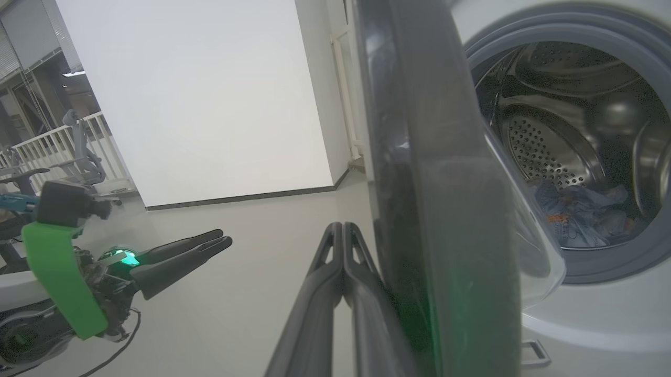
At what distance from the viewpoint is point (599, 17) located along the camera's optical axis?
22.4cm

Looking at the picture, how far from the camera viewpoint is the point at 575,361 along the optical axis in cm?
34.0

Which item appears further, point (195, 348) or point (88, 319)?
point (195, 348)

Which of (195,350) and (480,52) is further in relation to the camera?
(195,350)

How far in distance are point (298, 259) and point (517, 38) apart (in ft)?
3.400

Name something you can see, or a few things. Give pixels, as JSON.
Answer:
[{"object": "steel drum", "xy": [551, 142]}, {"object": "office chair", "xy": [78, 152]}]

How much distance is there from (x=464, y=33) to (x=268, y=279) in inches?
38.93

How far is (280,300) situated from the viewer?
940 mm

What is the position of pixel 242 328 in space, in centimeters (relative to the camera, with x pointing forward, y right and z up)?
(83.8, -30.0, -39.2)

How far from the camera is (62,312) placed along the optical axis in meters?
0.300

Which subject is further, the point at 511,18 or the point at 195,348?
the point at 195,348

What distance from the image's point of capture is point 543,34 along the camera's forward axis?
0.881ft

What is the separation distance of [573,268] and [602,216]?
8.23 inches

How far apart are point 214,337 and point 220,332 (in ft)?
0.080

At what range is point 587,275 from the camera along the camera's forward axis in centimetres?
31.1

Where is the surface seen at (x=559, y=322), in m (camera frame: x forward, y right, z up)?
(0.360, 0.328, -0.167)

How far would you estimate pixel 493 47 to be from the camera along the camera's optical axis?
32.2 cm

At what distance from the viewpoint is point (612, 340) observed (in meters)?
0.298
